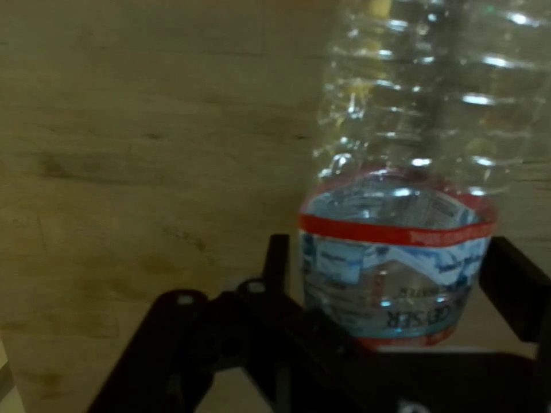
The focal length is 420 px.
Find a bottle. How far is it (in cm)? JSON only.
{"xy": [442, 66], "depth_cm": 15.4}
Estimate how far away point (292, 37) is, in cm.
15.3
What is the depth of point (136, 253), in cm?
19.4
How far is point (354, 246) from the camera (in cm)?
11.7
